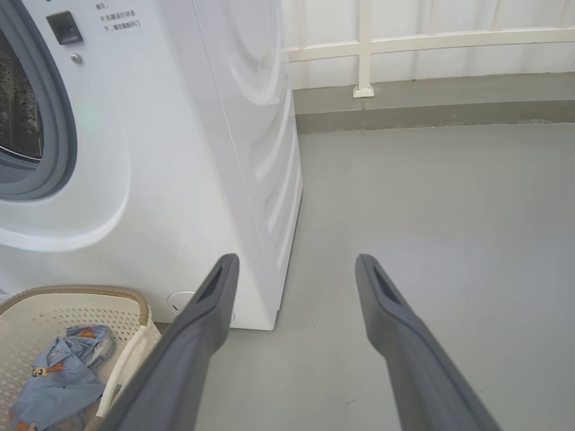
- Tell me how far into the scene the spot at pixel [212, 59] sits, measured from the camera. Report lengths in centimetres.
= 25.2
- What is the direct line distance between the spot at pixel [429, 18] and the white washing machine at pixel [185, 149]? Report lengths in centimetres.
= 95.3
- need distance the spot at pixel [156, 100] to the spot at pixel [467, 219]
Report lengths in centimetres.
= 62.1
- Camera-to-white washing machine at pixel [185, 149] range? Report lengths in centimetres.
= 26.0
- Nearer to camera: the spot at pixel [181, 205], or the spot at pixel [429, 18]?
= spot at pixel [181, 205]
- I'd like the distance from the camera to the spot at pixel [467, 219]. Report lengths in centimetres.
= 61.7
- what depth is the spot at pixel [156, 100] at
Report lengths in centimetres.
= 23.2
